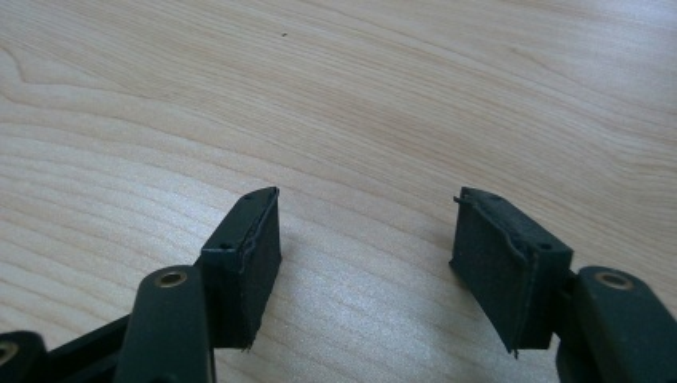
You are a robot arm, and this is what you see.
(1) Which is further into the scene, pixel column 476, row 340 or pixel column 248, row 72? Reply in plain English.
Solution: I'd go with pixel column 248, row 72.
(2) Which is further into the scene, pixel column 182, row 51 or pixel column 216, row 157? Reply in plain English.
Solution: I'd go with pixel column 182, row 51.
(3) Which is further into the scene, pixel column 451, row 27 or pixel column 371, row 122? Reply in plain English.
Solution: I'd go with pixel column 451, row 27.
